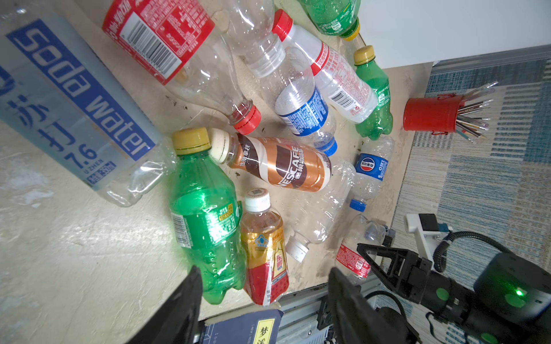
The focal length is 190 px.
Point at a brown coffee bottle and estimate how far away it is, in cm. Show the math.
Location: (280, 164)
Edge pixels: (264, 180), (273, 137)
Apparent size = √((273 - 264)² + (180 - 137)²) = 44 px
Actual size ≈ 4.7 cm
Depth = focal length × actual size / apparent size = 190 × 4.7 / 44 = 20.3 cm
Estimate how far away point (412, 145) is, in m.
0.724
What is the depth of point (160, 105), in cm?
17.9
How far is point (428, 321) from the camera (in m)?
0.602
